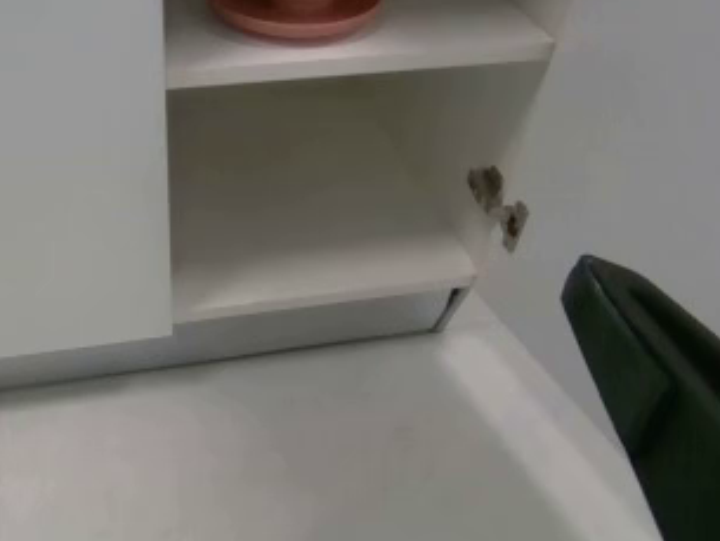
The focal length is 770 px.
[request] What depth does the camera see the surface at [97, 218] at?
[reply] I'd estimate 70.6 cm.
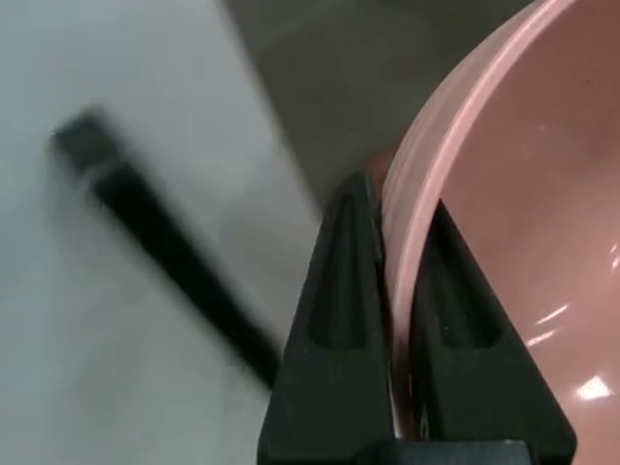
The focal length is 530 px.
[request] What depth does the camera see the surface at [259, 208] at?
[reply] I'd estimate 15.1 cm.
